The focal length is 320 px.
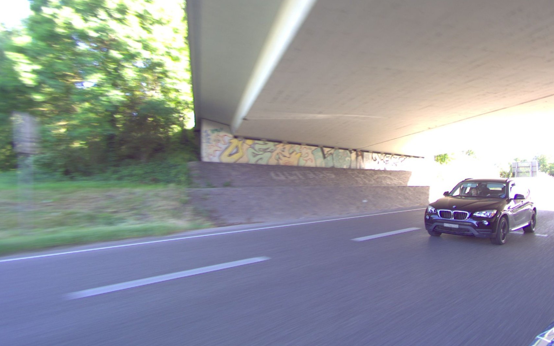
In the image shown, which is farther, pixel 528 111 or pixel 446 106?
pixel 528 111

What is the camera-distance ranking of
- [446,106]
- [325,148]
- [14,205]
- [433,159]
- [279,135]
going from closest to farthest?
[14,205] → [446,106] → [279,135] → [325,148] → [433,159]

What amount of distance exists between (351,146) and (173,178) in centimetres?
2004

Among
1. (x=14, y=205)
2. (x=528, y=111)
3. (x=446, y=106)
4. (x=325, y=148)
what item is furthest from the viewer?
(x=325, y=148)

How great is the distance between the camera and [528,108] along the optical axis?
17.7m

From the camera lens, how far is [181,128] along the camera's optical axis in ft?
78.5

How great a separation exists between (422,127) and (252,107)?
13518 mm

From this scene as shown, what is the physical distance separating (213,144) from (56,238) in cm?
1576

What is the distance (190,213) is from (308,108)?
8.15m

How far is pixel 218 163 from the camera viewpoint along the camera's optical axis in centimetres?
2170

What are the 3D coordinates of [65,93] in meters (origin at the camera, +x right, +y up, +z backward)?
(-11.37, 4.13, -17.82)

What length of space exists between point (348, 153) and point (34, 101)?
974 inches

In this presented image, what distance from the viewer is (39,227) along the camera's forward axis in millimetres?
9891

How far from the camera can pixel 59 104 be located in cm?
1747

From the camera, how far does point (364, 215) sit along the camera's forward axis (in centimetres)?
1270

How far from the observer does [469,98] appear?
15.5 m

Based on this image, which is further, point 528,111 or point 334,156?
point 334,156

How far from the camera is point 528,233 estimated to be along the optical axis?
8.58 metres

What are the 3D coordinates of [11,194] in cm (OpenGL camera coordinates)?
(-885, -69, -1110)

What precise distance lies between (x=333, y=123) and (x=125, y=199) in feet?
43.3

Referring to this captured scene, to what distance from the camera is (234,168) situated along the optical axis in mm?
21990

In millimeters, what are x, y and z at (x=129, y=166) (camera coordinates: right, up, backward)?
(-8246, 332, -18360)
